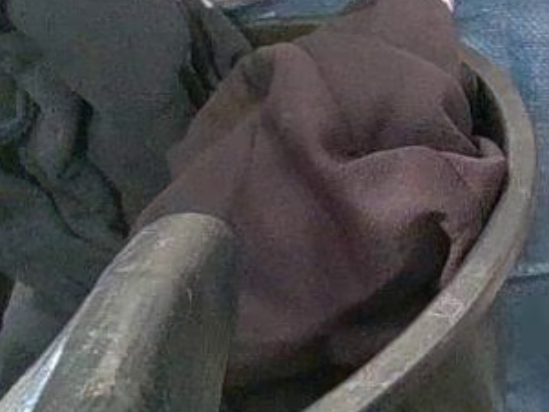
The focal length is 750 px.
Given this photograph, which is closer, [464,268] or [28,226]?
[464,268]

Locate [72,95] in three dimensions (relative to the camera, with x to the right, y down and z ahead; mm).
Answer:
(-80, -44, 306)

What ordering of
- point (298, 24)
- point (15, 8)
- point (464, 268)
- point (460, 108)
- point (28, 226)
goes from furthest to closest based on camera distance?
point (298, 24)
point (28, 226)
point (15, 8)
point (460, 108)
point (464, 268)

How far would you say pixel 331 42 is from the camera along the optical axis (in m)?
0.253

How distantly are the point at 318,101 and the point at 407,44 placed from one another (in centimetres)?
3.9

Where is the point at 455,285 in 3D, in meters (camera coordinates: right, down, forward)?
(0.048, 0.021, 0.191)

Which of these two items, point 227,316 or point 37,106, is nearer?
point 227,316

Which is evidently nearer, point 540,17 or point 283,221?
point 283,221

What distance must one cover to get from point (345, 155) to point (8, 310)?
0.215m

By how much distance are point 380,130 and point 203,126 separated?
0.321 feet

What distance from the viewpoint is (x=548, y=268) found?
0.462m

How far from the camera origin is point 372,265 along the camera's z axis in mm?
222

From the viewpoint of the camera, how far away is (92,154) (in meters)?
0.321

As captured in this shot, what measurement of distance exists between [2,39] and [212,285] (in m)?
0.238

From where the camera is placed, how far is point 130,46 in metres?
0.300

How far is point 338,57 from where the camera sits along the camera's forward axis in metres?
0.248

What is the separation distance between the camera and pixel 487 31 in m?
0.391

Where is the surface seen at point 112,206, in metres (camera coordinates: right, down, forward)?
(-0.069, 0.000, 0.331)

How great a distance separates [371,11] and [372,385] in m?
0.143

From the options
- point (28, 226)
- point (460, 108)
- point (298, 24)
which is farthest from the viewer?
point (298, 24)

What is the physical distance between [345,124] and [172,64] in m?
0.101

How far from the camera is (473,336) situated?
20.0 centimetres

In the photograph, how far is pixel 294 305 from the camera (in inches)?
10.06
